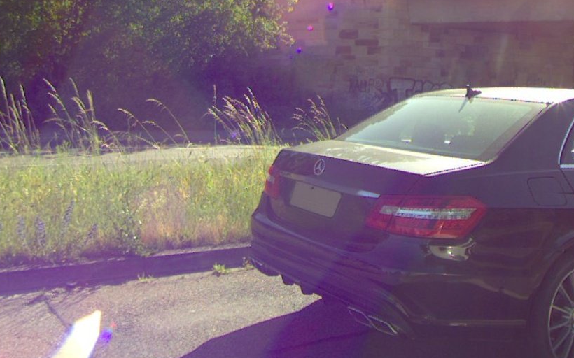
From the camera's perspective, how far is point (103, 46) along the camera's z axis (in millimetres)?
24055

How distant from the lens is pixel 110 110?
79.3 feet

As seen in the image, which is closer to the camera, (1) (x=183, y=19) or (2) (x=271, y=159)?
(2) (x=271, y=159)

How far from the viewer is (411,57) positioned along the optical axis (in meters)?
30.7

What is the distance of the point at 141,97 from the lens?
24.4m

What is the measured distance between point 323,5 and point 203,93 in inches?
315

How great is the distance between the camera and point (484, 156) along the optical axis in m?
3.49

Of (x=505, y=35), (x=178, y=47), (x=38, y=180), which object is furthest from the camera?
(x=505, y=35)

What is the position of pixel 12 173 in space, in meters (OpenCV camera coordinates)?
(-2.81, -0.06, 7.00)

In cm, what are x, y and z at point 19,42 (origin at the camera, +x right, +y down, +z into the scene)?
(-975, -477, 2444)

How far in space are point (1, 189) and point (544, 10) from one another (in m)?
26.8

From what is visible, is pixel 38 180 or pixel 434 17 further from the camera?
pixel 434 17

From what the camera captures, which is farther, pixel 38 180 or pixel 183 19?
pixel 183 19

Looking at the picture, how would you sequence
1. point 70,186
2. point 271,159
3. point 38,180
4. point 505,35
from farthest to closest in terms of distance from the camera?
1. point 505,35
2. point 38,180
3. point 70,186
4. point 271,159

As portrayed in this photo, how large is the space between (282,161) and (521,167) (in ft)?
4.36

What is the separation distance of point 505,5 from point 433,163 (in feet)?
92.1

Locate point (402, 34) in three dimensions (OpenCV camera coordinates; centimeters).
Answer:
(509, -615, 3017)

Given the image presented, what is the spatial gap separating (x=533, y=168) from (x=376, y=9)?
27.2 metres

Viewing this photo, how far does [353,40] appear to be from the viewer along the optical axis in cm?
3011

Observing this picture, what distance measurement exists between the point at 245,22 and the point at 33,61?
802 centimetres

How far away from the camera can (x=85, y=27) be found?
2425 cm

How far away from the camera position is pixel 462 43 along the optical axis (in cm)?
3229

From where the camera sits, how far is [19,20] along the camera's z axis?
22.4 m
